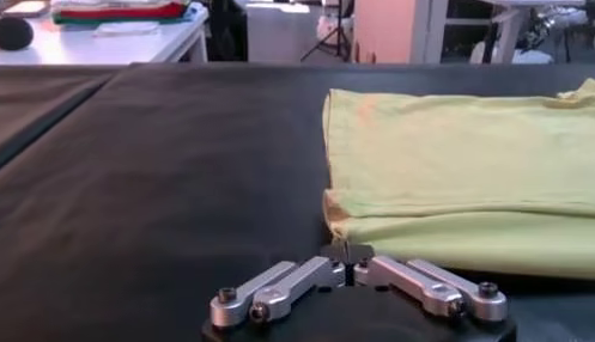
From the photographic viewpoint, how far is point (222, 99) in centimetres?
51.7

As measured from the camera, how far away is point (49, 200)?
1.089ft

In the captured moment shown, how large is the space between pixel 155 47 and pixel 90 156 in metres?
0.433

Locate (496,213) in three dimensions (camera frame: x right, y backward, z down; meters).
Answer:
(0.146, -0.278, 0.031)

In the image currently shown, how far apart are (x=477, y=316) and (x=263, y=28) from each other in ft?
15.442

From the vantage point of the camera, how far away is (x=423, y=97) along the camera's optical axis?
0.473 meters

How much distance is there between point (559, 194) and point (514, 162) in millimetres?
59

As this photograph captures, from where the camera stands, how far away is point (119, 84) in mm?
565

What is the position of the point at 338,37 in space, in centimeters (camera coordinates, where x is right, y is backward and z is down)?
(37.7, -353.2, -121.9)

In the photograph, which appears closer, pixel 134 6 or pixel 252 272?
pixel 252 272

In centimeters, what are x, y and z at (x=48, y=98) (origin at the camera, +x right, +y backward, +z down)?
(-32.1, -53.1, -9.4)

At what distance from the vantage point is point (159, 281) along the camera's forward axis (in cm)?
25.5

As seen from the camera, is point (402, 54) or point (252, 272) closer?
point (252, 272)

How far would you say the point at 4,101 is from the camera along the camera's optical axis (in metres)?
0.521

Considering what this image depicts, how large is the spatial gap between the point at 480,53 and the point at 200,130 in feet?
9.829

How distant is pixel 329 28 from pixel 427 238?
391.8 centimetres

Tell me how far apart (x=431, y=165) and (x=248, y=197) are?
17.1 cm

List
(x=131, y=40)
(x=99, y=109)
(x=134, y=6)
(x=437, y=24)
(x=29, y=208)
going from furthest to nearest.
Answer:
(x=437, y=24), (x=134, y=6), (x=131, y=40), (x=99, y=109), (x=29, y=208)

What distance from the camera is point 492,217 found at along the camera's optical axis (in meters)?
0.276

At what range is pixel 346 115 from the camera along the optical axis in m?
0.449

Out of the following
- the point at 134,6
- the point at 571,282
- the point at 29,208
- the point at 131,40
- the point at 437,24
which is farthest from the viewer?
the point at 437,24

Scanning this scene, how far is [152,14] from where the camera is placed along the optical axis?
917mm

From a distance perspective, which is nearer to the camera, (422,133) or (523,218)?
(523,218)
